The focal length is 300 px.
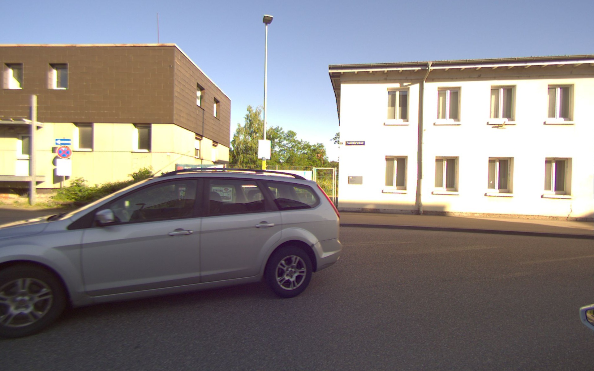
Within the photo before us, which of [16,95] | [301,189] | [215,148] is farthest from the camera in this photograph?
[215,148]

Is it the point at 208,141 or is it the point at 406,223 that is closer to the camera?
the point at 406,223

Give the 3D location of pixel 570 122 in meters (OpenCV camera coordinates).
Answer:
(11.50, -2.66, 12.93)

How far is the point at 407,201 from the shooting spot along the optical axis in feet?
45.9

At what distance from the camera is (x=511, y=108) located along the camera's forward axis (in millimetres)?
13116

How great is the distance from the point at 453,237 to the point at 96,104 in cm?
1633

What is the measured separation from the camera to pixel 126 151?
14.9 m

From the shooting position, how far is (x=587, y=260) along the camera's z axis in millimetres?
6294

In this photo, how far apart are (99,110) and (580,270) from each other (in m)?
18.3

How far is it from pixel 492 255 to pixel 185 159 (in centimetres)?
1464

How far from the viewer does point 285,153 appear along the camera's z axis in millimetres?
40098

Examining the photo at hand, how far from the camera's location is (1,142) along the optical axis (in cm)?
1517

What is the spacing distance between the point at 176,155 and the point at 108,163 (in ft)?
10.5

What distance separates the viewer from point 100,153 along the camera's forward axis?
15.0 meters

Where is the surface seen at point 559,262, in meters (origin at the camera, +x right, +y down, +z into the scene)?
(5.13, 1.41, 6.00)

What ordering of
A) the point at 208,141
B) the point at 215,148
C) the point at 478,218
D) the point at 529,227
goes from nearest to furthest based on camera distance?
the point at 529,227 → the point at 478,218 → the point at 208,141 → the point at 215,148

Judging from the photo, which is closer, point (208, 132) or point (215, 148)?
point (208, 132)

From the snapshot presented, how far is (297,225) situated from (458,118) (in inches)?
498

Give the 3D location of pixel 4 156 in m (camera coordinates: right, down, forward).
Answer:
(-14.66, -1.51, 15.17)

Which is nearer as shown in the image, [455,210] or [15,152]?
[455,210]

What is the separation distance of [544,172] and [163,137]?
1762 cm

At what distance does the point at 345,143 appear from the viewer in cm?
1439

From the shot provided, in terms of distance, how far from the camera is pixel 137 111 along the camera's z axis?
14.7m
